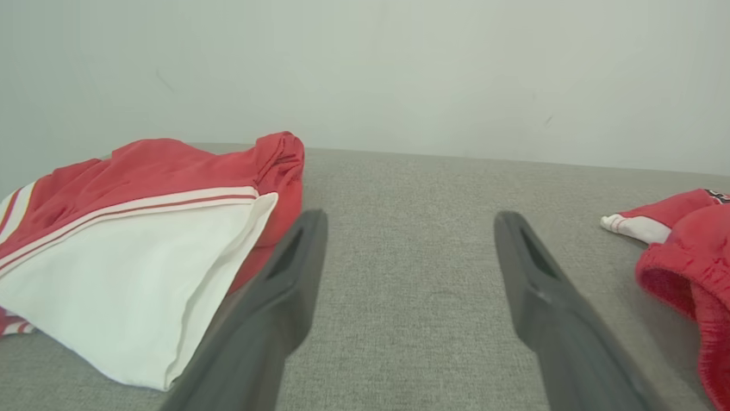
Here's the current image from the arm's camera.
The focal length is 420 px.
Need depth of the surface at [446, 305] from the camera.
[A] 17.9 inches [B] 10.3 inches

[B]

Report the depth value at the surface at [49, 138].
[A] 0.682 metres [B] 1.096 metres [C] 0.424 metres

[A]

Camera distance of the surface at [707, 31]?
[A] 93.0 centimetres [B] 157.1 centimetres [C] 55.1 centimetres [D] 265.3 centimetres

[C]

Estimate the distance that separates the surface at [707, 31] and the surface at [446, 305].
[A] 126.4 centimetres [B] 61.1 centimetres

[B]

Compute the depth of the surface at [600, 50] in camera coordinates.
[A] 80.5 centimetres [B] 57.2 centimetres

[B]

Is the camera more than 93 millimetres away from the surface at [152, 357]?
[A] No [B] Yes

[B]

